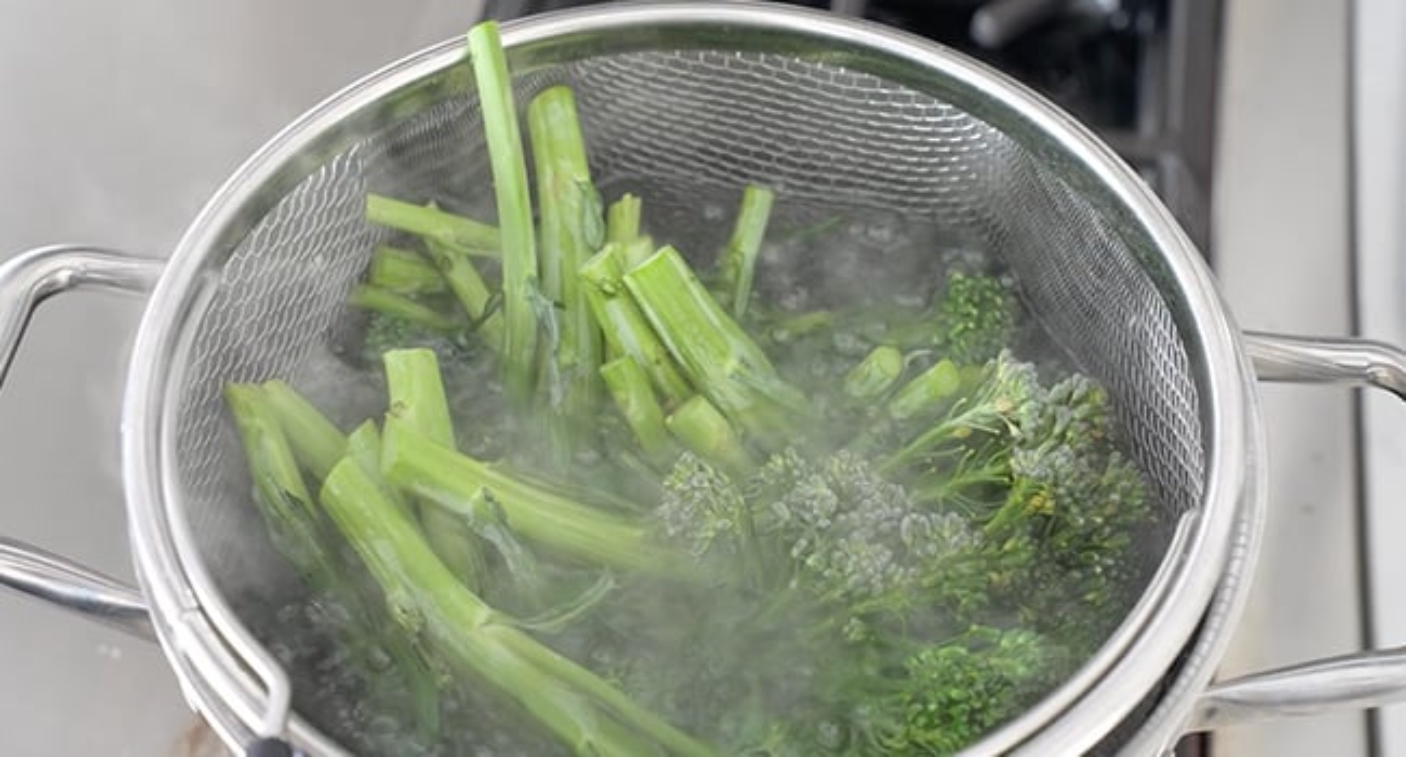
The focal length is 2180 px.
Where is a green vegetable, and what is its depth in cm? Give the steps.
Pixel: (509, 213)
Opposite edges: (487, 22), (526, 407)
Size in the image = sqrt((526 - 487)**2 + (407 - 22)**2) = 387 px
Actual size ~ 8.5 cm
Depth = focal length * actual size / size in the image = 2180 * 8.5 / 387 = 47.9 cm
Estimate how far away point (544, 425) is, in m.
0.469
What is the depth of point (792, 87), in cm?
50.4
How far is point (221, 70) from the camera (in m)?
0.569
